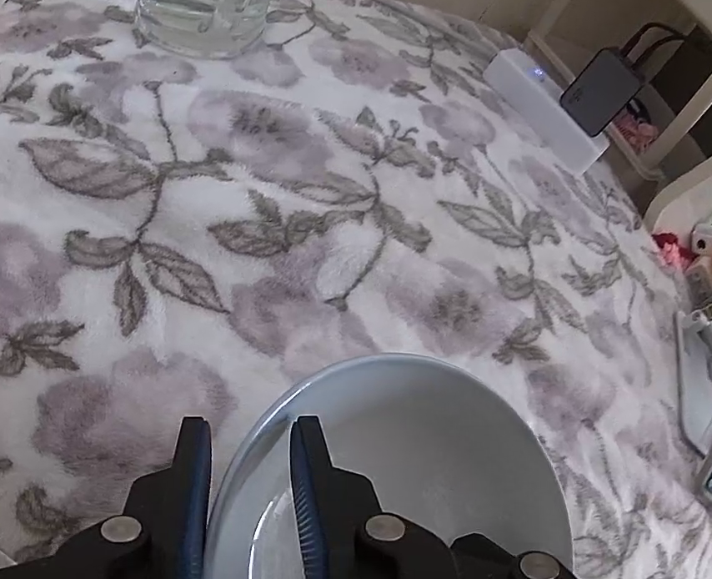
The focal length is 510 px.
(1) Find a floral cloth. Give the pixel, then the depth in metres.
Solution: (248, 228), 0.207 metres
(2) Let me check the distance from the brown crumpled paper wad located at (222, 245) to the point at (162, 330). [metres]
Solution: No brown crumpled paper wad in view, so I can't say.
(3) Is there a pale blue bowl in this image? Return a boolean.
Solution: true
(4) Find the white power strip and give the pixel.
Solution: (548, 103)
